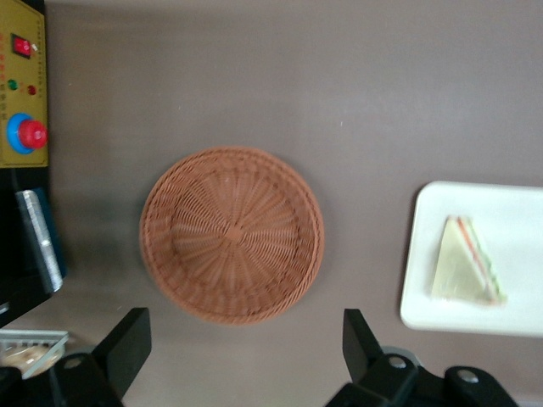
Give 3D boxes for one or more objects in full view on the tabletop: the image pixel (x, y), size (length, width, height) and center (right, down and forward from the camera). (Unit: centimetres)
1. round brown wicker basket: [231, 235], [28.3, 28.3, 6.0], [-6.3, 5.3, 54.8] cm

